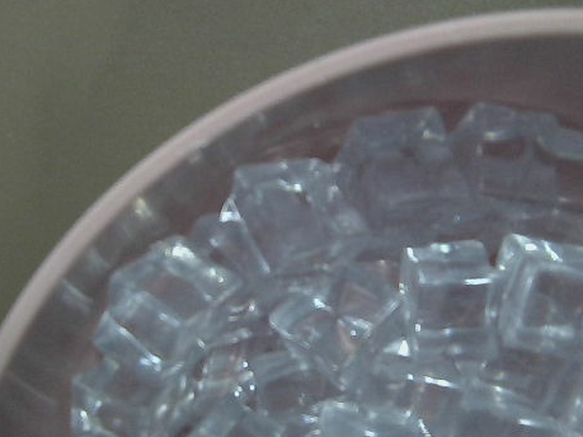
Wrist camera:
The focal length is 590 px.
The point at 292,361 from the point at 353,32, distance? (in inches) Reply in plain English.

approx 3.9 inches

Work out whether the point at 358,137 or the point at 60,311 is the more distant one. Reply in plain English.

It would be the point at 358,137.

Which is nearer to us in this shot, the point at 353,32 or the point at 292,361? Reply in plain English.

That's the point at 292,361.

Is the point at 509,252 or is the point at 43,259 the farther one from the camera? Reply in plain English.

The point at 43,259 sits farther back.

